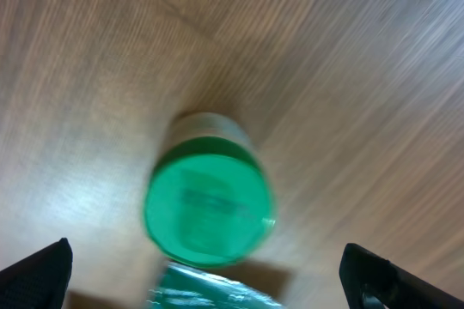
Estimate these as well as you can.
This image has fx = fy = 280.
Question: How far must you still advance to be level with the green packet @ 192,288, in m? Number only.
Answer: 0.112

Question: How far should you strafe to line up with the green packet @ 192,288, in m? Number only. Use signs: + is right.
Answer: -0.013

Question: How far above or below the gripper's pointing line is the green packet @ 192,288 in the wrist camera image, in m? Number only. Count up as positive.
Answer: -0.153

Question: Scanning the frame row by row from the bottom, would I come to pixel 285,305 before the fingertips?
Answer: yes

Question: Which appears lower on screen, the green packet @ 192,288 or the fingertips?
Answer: the green packet @ 192,288

